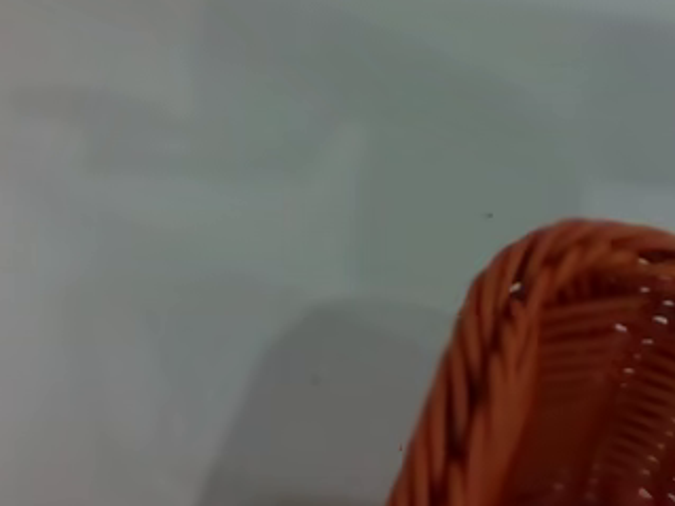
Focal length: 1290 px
camera depth of the spot at x=159, y=403 (millimetres) = 308
depth to the spot at x=204, y=428 (millimetres) = 308
the spot at x=348, y=253 camera range (millimetres) = 339
the spot at x=98, y=392 distance to camera (millimetres) = 306
distance from camera to the spot at x=223, y=375 (millimetres) = 315
depth reading for the spot at x=318, y=233 (millimetres) = 339
depth to the spot at x=405, y=202 (millimetres) = 349
